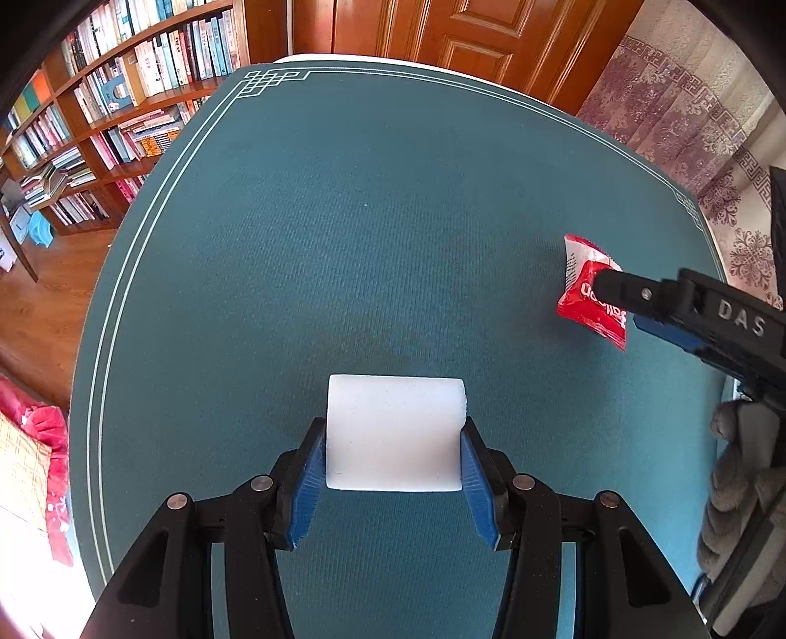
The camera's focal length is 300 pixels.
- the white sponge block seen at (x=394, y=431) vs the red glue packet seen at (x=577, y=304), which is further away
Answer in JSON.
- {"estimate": "red glue packet"}
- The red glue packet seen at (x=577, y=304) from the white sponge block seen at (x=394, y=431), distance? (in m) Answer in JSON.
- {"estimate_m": 0.132}
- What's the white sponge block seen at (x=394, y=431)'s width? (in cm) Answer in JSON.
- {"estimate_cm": 4.8}
